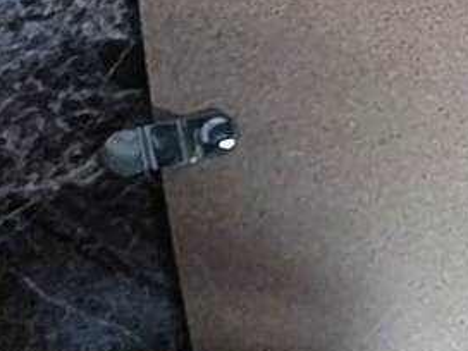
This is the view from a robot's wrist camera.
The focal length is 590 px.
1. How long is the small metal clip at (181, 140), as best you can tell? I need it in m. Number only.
0.024
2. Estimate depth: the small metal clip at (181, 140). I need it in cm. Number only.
10.0
